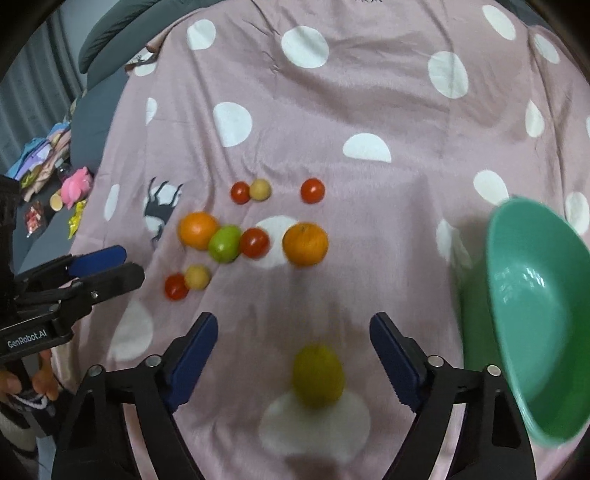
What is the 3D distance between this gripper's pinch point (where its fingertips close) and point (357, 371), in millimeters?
64

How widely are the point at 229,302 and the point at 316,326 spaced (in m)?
0.08

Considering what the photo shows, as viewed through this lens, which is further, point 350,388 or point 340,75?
point 340,75

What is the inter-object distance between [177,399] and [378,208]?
225 mm

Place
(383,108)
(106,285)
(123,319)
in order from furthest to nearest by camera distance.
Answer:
(383,108) > (123,319) > (106,285)

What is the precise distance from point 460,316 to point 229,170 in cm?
28.9

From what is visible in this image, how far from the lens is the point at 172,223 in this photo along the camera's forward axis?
0.23 metres

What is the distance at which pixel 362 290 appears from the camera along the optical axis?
0.18 m

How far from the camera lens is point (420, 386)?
0.06m

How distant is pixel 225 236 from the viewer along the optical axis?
20.6cm

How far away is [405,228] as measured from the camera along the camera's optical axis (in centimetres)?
19.1

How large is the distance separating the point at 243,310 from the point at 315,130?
0.774 feet

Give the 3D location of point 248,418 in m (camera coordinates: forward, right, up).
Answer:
(0.114, -0.029, -0.106)

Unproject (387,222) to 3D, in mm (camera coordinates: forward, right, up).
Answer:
(205, 90, 29)

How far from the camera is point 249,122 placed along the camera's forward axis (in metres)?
0.26

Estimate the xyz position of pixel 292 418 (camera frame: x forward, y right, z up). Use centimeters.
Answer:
(11.6, -0.1, -10.5)

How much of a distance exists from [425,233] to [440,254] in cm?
2.6

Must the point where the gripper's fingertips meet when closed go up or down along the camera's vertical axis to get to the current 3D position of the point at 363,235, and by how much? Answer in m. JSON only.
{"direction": "up", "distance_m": 0.053}

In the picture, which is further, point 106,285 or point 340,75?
point 340,75

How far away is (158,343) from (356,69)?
1.209 feet

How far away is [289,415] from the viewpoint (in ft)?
0.39

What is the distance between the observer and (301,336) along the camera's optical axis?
0.16 metres

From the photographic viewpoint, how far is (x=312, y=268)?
0.20 metres

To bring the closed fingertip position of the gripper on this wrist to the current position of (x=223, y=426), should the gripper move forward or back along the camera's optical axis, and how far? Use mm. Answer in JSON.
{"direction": "back", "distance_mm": 24}

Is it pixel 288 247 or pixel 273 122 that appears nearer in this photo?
pixel 288 247

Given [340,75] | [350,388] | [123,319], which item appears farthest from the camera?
[340,75]

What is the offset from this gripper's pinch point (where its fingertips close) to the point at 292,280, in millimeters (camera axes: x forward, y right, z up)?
(64, -2, 12)
